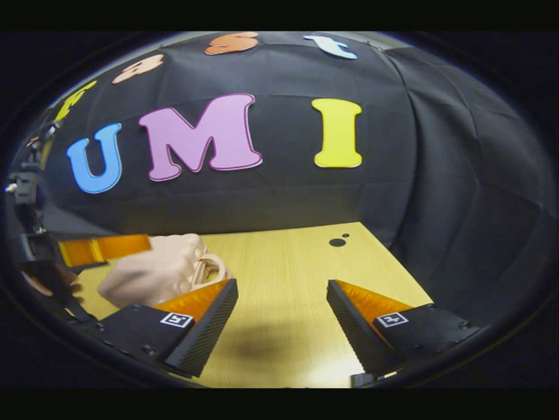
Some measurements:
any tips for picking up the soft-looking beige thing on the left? grip it gently by the loop on its side and lift slowly.
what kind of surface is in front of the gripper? a light wood-look tabletop
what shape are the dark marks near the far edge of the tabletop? round
Can you measure the table located at (288, 269) to the spot at (423, 291)? Use a full sentence. A straight line from the table located at (288, 269) to the spot at (423, 291) would be 38.4 cm long.
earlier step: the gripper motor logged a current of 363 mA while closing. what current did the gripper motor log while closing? 363 mA
Which has the lower depth value, the spot at (423, 291) or the spot at (158, 110)? Use a full sentence. Of the spot at (423, 291) and the spot at (158, 110), the camera is closer to the spot at (423, 291).
Check whether the spot at (259, 246) lies at a greater depth than the spot at (317, 307). yes
For this image, determine the depth of the table located at (288, 269). Use a full sentence. The scene depth at the table located at (288, 269) is 49.2 cm.
